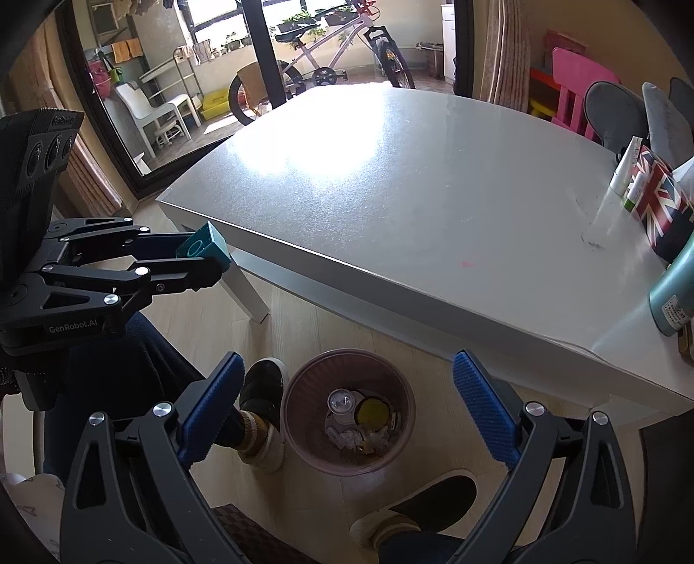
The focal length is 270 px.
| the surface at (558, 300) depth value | 17.5 centimeters |
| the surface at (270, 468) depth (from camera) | 47.5 centimeters |
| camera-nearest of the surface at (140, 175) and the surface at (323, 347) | the surface at (323, 347) |
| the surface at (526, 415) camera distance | 6.5 centimeters |
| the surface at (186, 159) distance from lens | 131.1 centimeters |
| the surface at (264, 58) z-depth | 94.6 centimeters |
